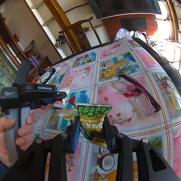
By my estimate, the green garlic pea packet near 94,118 is 4.1 inches from the camera.
Comparing how far the point at 139,47 and the wooden chair near 78,34 are from the camera, the nearer is the point at 139,47.
The camera sees the point at 48,56 at a depth of 61.6 inches.
Relative to the camera, the point at 103,82 sits at a depth of 9.5 inches.
The Euclidean distance from the point at 41,51 to the wooden chair near 78,34 measures 41.9 inches.
The nearer to the camera, of the point at 116,114 and the point at 41,51, is the point at 116,114.
